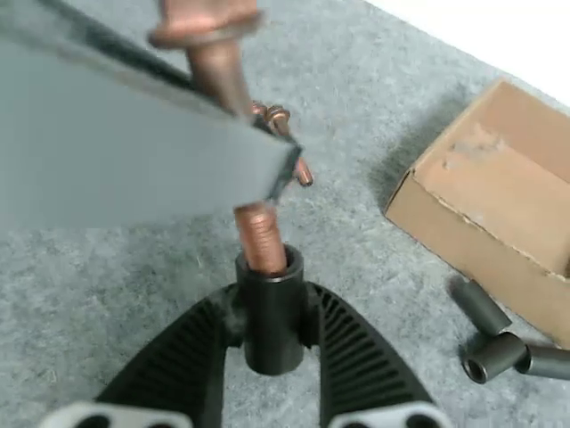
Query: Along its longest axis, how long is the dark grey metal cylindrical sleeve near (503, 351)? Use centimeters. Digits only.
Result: 4
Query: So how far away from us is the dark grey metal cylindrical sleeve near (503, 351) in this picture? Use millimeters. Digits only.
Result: 233
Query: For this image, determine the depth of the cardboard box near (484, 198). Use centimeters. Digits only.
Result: 33
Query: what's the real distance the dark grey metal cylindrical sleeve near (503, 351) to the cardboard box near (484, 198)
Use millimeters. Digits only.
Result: 135
